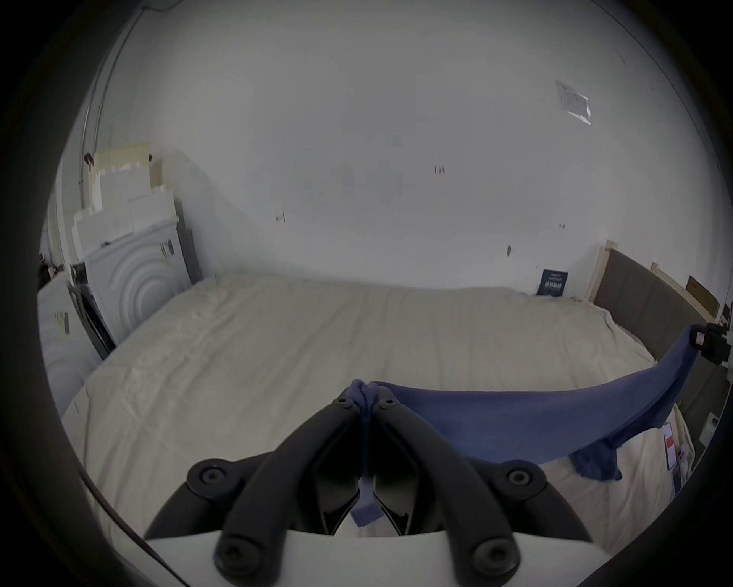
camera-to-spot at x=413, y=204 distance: 75.5 centimeters
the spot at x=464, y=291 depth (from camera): 80.7 centimeters
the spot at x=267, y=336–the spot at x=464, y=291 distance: 71.9 centimeters
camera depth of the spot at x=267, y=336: 54.3 centimeters
